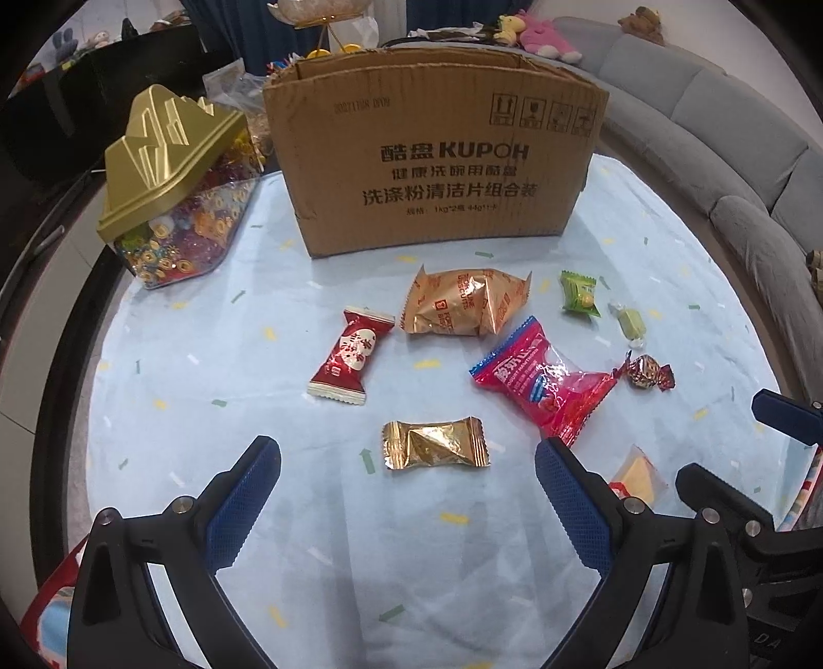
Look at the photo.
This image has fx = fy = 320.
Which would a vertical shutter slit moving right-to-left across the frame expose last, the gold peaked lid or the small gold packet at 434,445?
The gold peaked lid
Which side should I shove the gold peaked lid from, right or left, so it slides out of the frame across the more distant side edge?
Left
